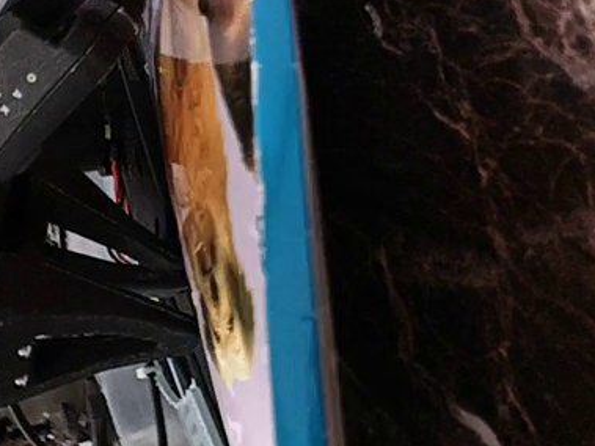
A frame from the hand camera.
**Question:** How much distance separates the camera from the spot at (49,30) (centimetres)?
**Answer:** 9.0

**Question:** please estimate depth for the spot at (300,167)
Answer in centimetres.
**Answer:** 5.3

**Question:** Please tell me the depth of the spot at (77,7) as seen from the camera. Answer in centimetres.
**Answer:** 9.2

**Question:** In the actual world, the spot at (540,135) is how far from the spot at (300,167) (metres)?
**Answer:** 0.041

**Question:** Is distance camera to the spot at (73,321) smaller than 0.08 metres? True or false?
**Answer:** false

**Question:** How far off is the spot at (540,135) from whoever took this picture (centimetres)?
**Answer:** 7.3

